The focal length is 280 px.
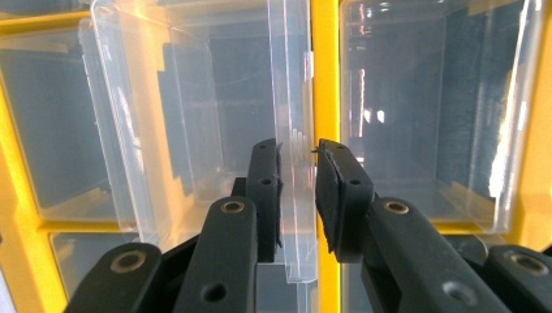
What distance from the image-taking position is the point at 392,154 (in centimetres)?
21.0

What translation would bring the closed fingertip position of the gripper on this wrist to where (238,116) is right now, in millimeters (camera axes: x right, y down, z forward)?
(-34, -33, 81)

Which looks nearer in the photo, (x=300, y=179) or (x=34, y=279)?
(x=300, y=179)

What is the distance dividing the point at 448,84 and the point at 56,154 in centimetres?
26.4

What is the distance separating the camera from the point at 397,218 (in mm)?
68

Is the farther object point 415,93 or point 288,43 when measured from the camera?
point 415,93

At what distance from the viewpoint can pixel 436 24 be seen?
18.8 cm

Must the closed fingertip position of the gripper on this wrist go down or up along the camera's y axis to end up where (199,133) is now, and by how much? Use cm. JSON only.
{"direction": "up", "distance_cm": 2.2}

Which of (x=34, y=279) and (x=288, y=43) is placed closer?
(x=288, y=43)

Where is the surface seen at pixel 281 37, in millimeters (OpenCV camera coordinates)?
(2, -40, 95)

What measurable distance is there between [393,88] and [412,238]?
0.536ft

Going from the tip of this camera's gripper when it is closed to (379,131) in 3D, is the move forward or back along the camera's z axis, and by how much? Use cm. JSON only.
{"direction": "forward", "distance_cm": 9.5}

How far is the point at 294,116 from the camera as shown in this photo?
10.1 cm

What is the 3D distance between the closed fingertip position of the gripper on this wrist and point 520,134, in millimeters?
108

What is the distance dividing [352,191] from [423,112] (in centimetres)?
15.9

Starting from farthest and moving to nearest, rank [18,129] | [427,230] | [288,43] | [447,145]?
1. [447,145]
2. [18,129]
3. [288,43]
4. [427,230]

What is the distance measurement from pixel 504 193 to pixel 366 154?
0.090 meters

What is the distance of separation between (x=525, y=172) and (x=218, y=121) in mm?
171

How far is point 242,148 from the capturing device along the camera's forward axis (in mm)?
201

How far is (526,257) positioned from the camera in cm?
6.0

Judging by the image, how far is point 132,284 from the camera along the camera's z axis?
0.051 metres

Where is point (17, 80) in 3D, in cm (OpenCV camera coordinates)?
(-14.9, -4.4, 16.3)

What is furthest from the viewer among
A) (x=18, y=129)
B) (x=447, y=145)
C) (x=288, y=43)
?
(x=447, y=145)

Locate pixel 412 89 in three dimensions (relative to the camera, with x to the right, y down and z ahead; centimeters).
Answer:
(9.6, -4.7, 19.9)

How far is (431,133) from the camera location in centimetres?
20.4

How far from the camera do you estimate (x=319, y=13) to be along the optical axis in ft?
0.423

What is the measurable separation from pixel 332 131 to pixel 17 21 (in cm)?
17.4
